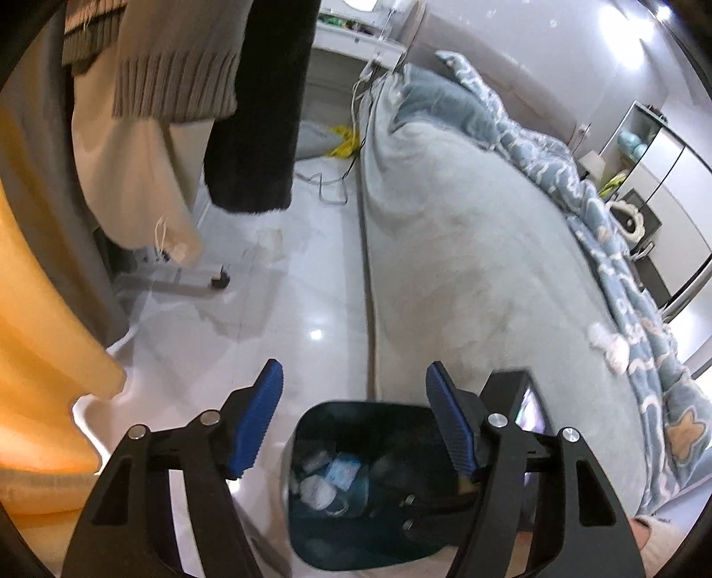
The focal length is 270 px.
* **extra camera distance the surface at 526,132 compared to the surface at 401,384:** 782 millimeters
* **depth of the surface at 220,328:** 587 millimeters
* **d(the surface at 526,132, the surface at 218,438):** 1947 millimeters
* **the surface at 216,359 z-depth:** 545 millimeters
